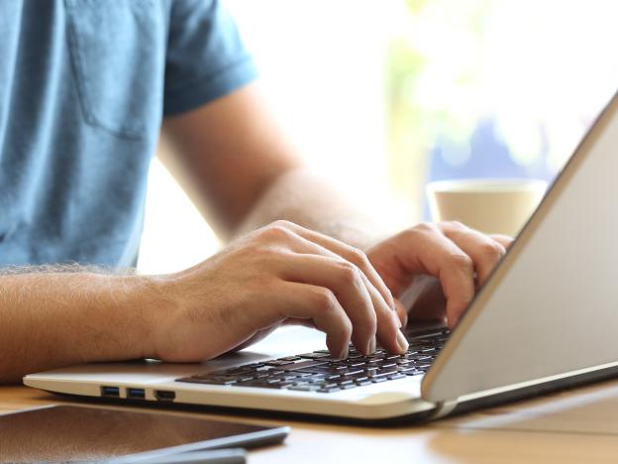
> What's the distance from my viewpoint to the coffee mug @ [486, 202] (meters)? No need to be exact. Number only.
1.3
